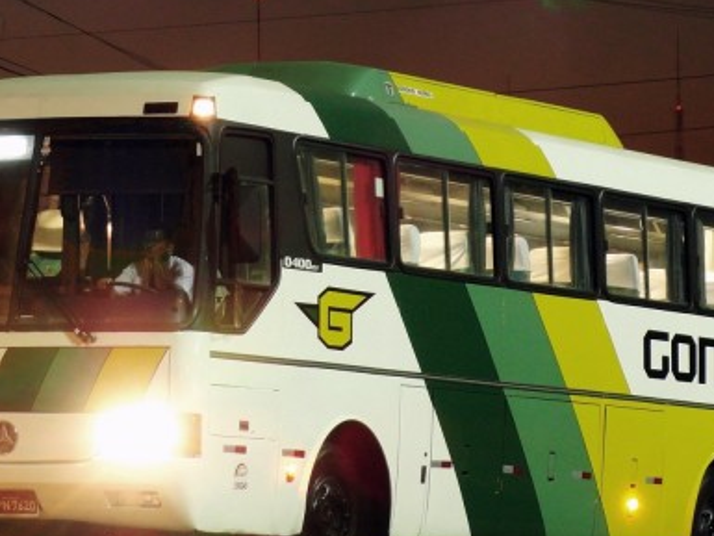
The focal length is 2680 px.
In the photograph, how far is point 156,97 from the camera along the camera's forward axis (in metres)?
17.9

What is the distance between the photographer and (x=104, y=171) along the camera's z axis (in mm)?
17769

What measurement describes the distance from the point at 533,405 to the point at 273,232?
3.85m

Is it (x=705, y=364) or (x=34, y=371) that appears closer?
(x=34, y=371)

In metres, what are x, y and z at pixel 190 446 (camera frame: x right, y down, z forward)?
(-1.07, 1.14, 17.21)

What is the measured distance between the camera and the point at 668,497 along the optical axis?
75.1 ft

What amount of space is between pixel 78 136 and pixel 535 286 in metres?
4.70

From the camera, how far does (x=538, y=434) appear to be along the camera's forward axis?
831 inches

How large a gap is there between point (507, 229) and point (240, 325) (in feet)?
12.4

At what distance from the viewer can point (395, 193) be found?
19491 millimetres

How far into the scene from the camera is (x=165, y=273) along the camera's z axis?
57.1ft

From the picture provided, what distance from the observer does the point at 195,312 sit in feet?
56.8

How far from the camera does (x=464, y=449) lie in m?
20.2

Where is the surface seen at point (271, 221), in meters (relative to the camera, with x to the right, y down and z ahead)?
(-0.57, -0.31, 18.01)

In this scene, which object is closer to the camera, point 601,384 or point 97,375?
point 97,375

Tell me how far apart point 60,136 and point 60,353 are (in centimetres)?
152

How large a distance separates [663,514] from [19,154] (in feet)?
24.2

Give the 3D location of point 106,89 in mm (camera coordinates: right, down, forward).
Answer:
(-1691, -1202, 18115)

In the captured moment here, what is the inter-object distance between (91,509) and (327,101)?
12.0 feet

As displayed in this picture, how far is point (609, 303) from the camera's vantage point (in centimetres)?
2205
